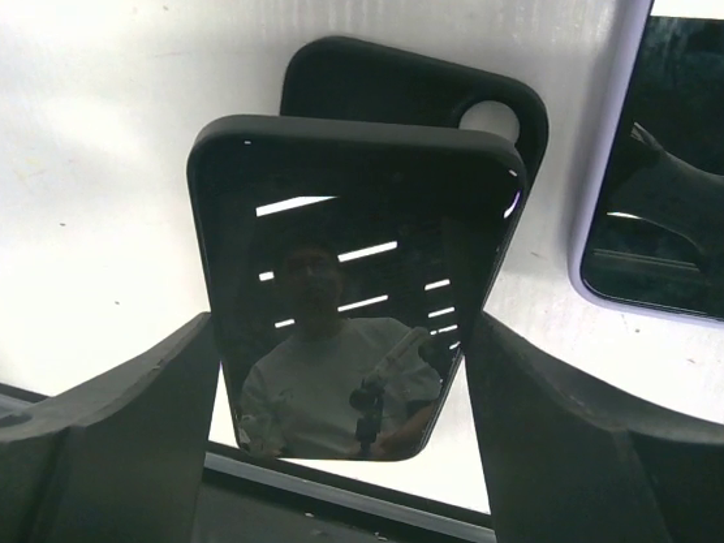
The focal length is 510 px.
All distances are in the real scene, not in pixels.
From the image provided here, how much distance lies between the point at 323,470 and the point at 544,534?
173mm

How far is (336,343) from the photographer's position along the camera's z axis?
0.470 ft

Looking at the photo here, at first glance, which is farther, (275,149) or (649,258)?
(649,258)

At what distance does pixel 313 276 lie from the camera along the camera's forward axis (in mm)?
125

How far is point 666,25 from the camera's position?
11.4 centimetres

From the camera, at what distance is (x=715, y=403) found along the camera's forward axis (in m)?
0.170

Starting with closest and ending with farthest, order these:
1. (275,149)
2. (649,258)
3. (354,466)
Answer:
1. (275,149)
2. (649,258)
3. (354,466)

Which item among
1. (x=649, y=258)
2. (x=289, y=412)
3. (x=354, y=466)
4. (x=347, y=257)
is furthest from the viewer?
(x=354, y=466)

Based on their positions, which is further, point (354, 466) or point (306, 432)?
point (354, 466)

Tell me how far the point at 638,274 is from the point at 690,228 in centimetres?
1.8

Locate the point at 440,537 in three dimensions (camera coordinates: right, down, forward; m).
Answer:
(0.038, 0.129, 0.249)

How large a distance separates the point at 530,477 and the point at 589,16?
0.109 m

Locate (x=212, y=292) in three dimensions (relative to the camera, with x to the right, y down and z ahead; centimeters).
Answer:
(-3.9, 0.5, 13.0)

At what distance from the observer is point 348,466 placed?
24.1 centimetres

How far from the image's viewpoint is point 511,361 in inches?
4.23

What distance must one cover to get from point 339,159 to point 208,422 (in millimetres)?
76

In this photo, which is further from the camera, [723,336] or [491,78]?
[723,336]

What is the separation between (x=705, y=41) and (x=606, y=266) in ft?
0.197

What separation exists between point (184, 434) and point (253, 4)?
0.389 feet

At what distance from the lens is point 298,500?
0.878 feet

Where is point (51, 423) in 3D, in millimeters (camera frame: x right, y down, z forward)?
(-44, 21, 70)

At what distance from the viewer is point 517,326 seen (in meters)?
0.176

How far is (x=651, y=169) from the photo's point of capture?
13.0 cm
